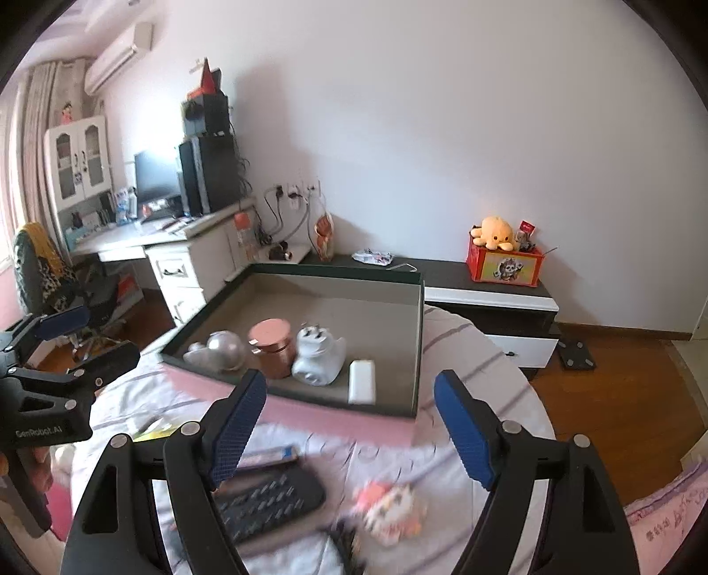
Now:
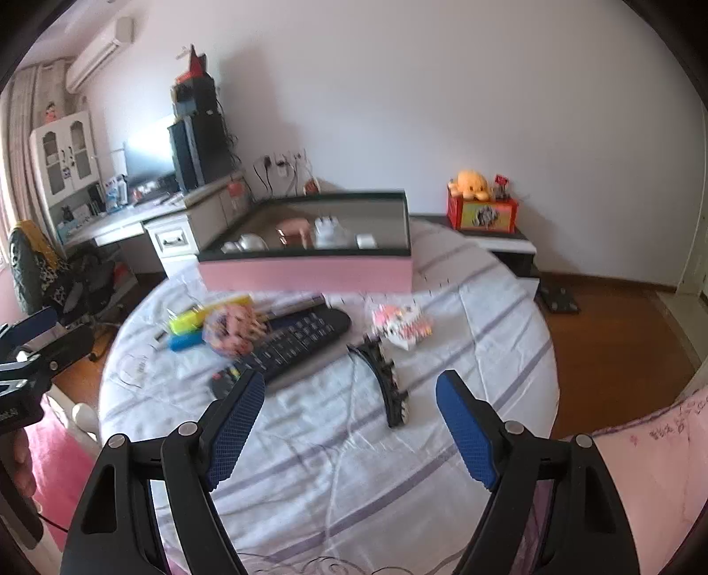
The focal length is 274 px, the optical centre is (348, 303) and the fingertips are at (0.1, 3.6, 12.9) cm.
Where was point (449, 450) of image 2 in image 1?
out of view
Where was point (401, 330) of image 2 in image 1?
[383, 529]
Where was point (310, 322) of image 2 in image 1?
[276, 489]
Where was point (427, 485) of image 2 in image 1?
out of view
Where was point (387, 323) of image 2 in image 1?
[368, 514]
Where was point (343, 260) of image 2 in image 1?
[328, 411]
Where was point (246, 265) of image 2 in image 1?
[212, 384]
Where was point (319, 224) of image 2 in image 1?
[304, 339]
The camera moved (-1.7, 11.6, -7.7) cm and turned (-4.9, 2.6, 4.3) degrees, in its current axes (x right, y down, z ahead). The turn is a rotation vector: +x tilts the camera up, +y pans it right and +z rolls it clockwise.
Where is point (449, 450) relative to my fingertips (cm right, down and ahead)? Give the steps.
Match in image 1: out of view, so can't triangulate
Estimated depth ≈ 15.6 cm
Right of the camera ≈ 6.8 cm
Down from the camera ≈ 9.9 cm
Offset = (right, down, depth) - fingertips = (6.8, 9.9, 15.6) - (0.1, 3.6, 12.9) = (6.7, 6.3, 2.7) cm
Between the fingers? no
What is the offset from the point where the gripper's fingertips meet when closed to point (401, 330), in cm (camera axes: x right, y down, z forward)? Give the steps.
Match in image 1: (383, 529)
Lens distortion: too large to triangulate
Estimated depth ≈ 23.0 cm
Right of the camera ≈ 4.6 cm
Down from the camera ≈ 2.3 cm
Offset = (right, down, depth) - fingertips = (4.6, 2.3, 23.0) - (0.1, 3.6, 12.9) = (4.5, -1.3, 10.1) cm
Between the fingers? no
